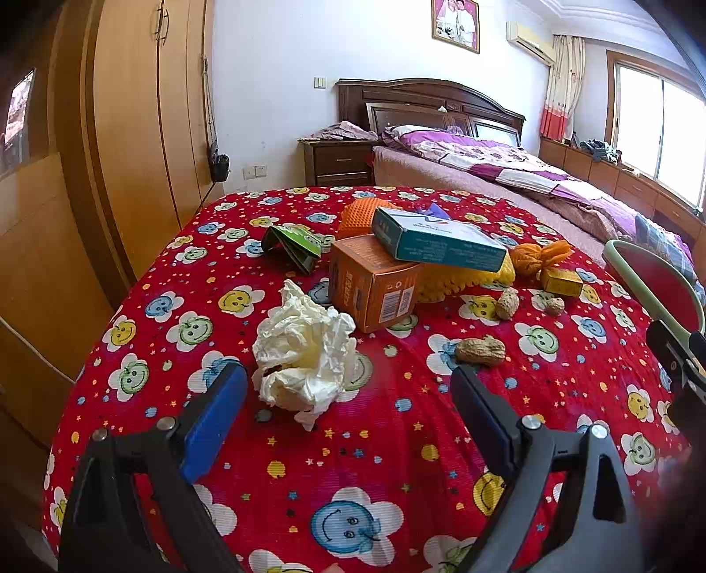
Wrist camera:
the surface at (294, 139) further than 3000 millimetres from cam
(Y/N)
Answer:
N
Which object, the crumpled tissue at (305, 353) or the surface at (417, 91), has more distance to the camera?
Answer:
The surface at (417, 91) is further away.
What's the distance from my viewpoint to the surface at (182, 315)?
Answer:
Its depth is about 181 millimetres.
From the camera's point of view, which is nearer: the surface at (471, 331) or the surface at (285, 137)?
Answer:
The surface at (471, 331) is closer.
What distance is the surface at (447, 123) from the camera at?
Answer:
Approximately 1851 millimetres.
How long would a straight line from the surface at (294, 139) to the crumpled tissue at (305, 353) be?
Answer:
About 2009 millimetres.
